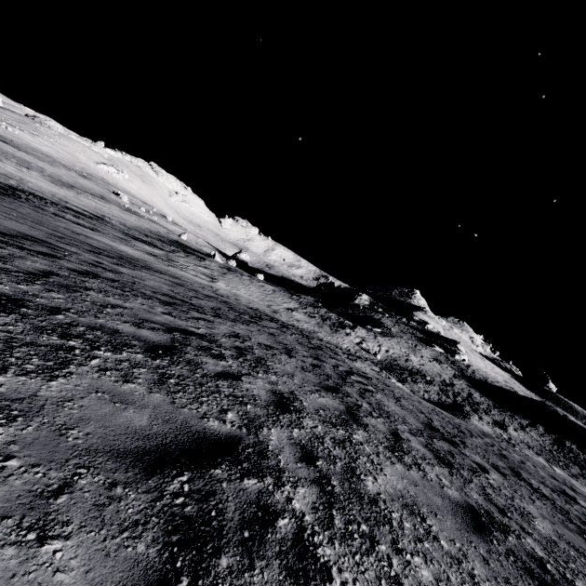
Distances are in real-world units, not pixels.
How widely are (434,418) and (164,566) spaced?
13.1 meters

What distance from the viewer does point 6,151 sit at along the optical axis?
3513 cm

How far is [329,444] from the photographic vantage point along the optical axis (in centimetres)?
422

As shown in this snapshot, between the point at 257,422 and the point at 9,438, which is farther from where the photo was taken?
the point at 257,422

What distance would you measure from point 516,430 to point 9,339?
29.6 m

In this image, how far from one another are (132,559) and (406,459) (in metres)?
4.96

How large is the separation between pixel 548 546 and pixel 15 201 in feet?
68.9

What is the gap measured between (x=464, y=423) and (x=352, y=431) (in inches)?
567

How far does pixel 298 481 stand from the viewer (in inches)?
114

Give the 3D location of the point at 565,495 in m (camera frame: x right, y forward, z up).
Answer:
(8.60, 9.41, -6.40)

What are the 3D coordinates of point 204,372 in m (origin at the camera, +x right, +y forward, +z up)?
(-1.37, 4.60, -1.24)

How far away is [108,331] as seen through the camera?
14.2ft

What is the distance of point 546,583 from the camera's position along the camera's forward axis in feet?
11.0

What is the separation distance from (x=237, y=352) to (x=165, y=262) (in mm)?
17022

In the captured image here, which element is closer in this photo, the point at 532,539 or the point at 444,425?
the point at 532,539

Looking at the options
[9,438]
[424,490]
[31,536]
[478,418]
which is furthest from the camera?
[478,418]

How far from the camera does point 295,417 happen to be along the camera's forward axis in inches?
181

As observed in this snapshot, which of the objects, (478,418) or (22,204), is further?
(478,418)

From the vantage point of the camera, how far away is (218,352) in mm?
6139

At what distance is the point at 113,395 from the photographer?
2.79 m

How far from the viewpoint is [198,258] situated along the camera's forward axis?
3314cm

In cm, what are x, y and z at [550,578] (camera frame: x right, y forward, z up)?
(306, 354, -339)

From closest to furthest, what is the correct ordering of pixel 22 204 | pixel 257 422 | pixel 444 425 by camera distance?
pixel 257 422 < pixel 444 425 < pixel 22 204
